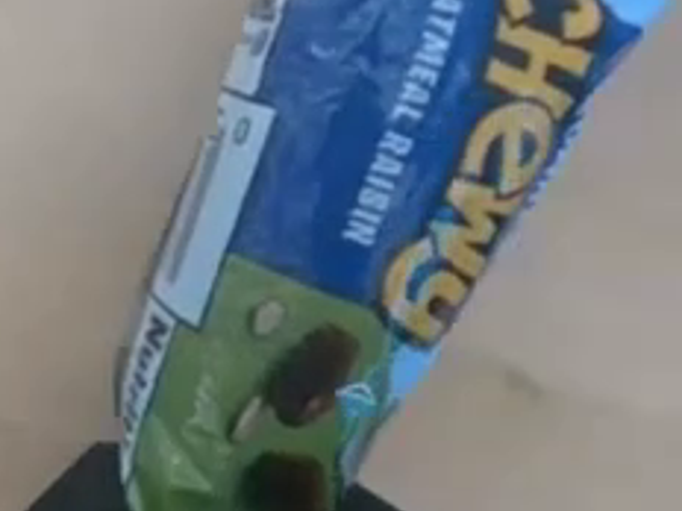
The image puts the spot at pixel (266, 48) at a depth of 3 in.
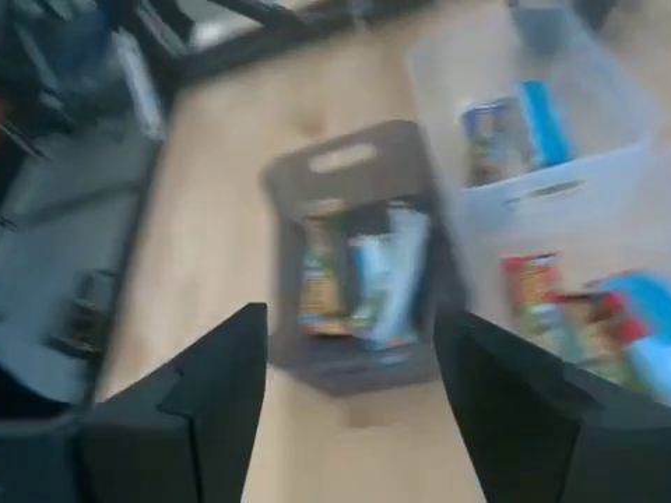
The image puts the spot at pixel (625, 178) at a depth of 12 in.
